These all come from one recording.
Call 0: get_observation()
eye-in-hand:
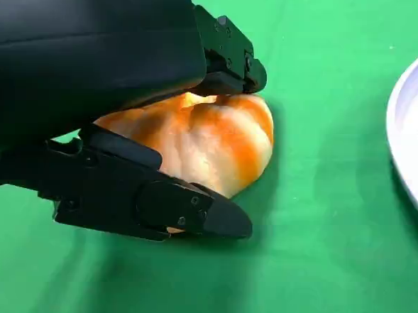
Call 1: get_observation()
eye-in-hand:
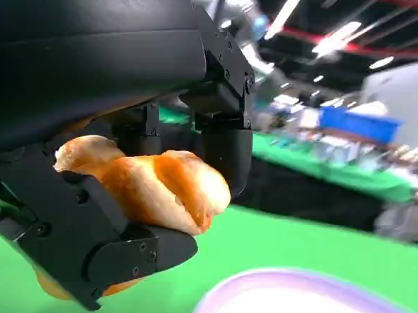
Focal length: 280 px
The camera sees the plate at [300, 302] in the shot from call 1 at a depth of 9 inches.
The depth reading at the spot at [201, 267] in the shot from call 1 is 11 inches.
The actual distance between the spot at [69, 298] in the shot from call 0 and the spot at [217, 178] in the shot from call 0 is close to 4 inches.
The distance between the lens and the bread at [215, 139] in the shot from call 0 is 5 inches.
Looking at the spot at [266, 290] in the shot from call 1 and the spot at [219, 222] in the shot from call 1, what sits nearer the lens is the spot at [266, 290] in the shot from call 1.
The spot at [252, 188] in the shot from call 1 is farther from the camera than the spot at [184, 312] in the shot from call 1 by 23 inches.
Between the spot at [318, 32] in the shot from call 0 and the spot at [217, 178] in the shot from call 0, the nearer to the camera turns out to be the spot at [217, 178] in the shot from call 0.
